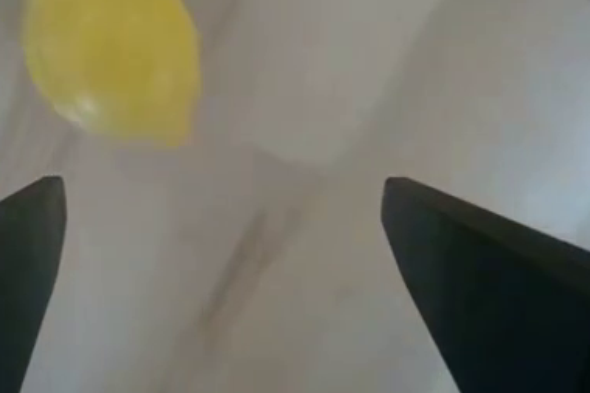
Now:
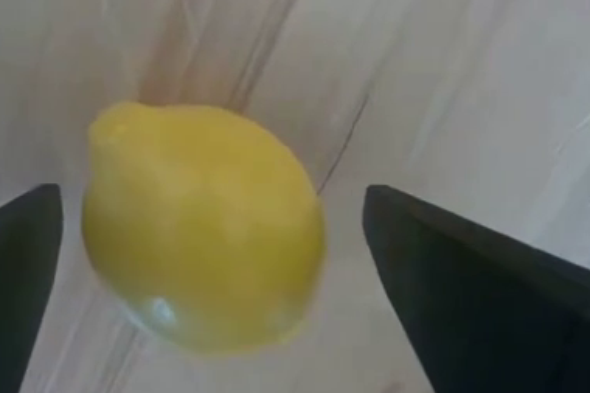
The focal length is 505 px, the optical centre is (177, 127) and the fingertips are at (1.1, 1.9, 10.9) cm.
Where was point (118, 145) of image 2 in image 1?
out of view
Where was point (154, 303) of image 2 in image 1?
[77, 103]
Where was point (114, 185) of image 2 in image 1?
[50, 13]
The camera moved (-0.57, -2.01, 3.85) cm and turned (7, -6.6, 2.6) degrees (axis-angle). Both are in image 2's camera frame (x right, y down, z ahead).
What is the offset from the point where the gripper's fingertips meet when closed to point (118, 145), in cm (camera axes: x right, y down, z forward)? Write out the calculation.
Match in image 1: out of view, so can't triangulate
Depth ≈ 9.1 cm
Right of the camera = (x − centre x) × depth ÷ focal length = (118 − 177) × 9.1 ÷ 505 = -1.1 cm
Down from the camera = (y − centre y) × depth ÷ focal length = (145 − 127) × 9.1 ÷ 505 = 0.3 cm
Offset = (right, down, depth) − fingertips = (-1.1, 0.3, 9.1) − (1.1, 1.9, 10.9) = (-2.2, -1.6, -1.8) cm
Would the fingertips close on that exact spot? no
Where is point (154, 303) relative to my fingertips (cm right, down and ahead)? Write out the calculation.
Match in image 1: (77, 103)
Lens distortion: small
Without the rotation = (77, 103) rotated by (-7, 6.6, -2.6) degrees = (137, 168)
Parallax in y = 168 − 303 = -135 px
Pixels from centre = 168 − 127 = 41 px
Depth = (focal length × move down − pixels from centre × move ahead) ÷ parallax = (505 × (-2.01) − 41 × 3.85) ÷ (-135) = (-1015.05 − 157.85) ÷ (-135) = -1172.9 ÷ (-135) = 8.7 cm
Right of the camera = (x − centre x) × depth ÷ focal length = (154 − 177) × 8.7 ÷ 505 = -0.4 cm
Down from the camera = (y − centre y) × depth ÷ focal length = (303 − 127) × 8.7 ÷ 505 = 3.0 cm
Offset = (right, down, depth) − fingertips = (-0.4, 3.0, 8.7) − (1.1, 1.9, 10.9) = (-1.5, 1.1, -2.2) cm
Would the fingertips close on that exact spot? yes
